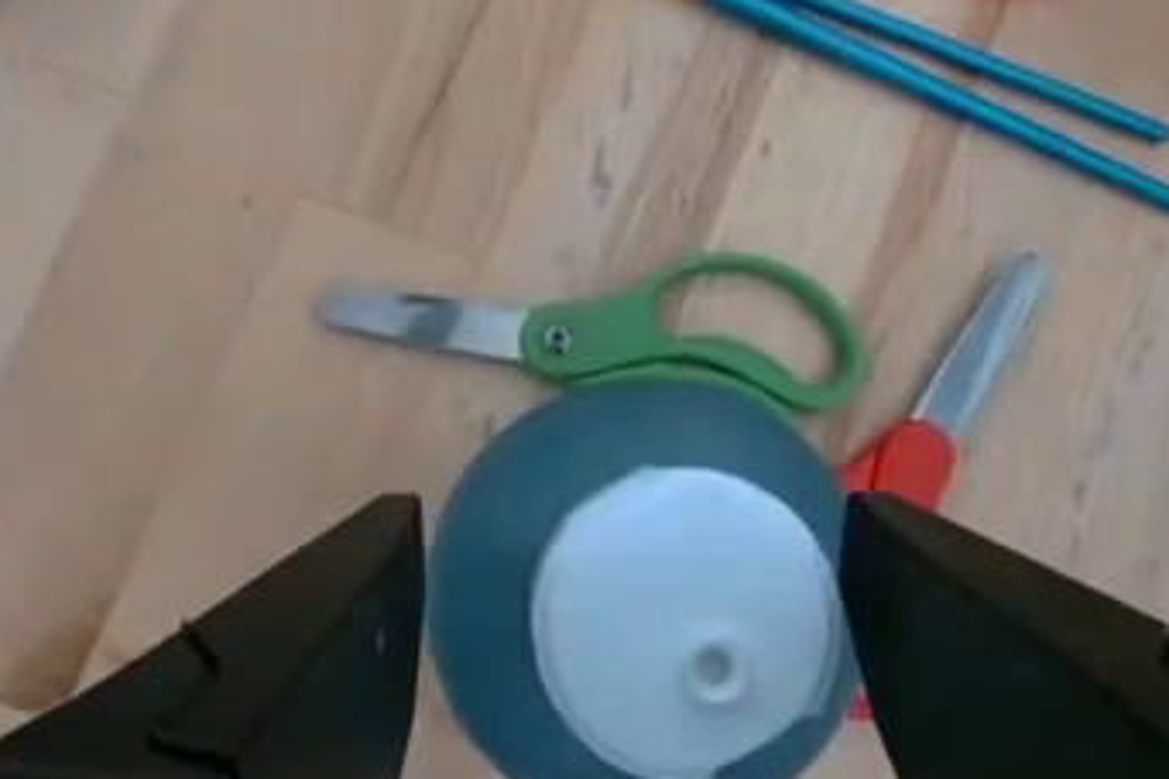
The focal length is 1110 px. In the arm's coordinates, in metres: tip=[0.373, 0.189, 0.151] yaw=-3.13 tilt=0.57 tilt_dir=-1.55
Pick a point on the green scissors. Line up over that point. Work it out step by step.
Green scissors: at (598, 338)
Where the gripper would land: (630, 532)
Offset right in the image ~ 0.005 m, ignoring height (the point only appears left of the landing spot because of the viewpoint)
Offset up in the image ~ 0.049 m
Image right, in the arm's axes = (cos(yaw), sin(yaw)) = (cos(-3.13), sin(-3.13)) = (-1.000, -0.012)
Image up, in the arm's axes = (-sin(yaw), cos(yaw)) = (0.012, -1.000)
Move = offset right * image right + offset up * image up = 0.005 * (-1.000, -0.012) + 0.049 * (0.012, -1.000) = (-0.004, -0.049) m
Target = tip + move = (0.373, 0.189) + (-0.004, -0.049) = (0.369, 0.140) m
Distance to move = sqrt((-0.004)**2 + (-0.049)**2) = 0.049 m
Lined up already (within 0.02 m)? 0.049 >= 0.02, so no
